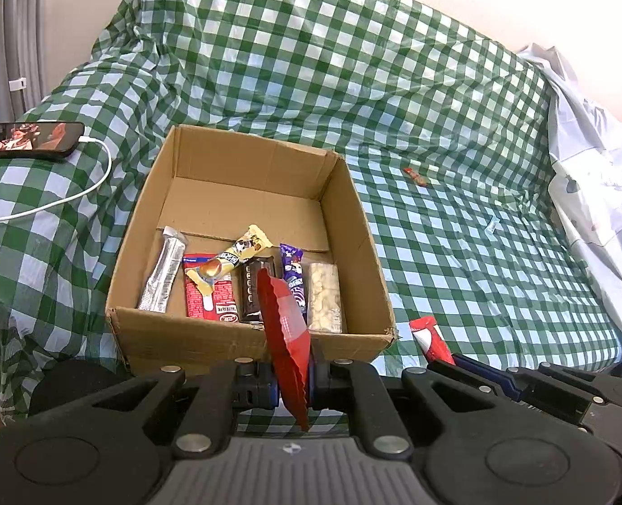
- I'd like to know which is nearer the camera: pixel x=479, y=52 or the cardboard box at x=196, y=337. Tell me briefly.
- The nearer one is the cardboard box at x=196, y=337.
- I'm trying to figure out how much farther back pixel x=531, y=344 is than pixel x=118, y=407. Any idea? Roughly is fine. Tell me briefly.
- My estimate is 48 cm.
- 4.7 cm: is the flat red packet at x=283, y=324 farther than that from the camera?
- yes
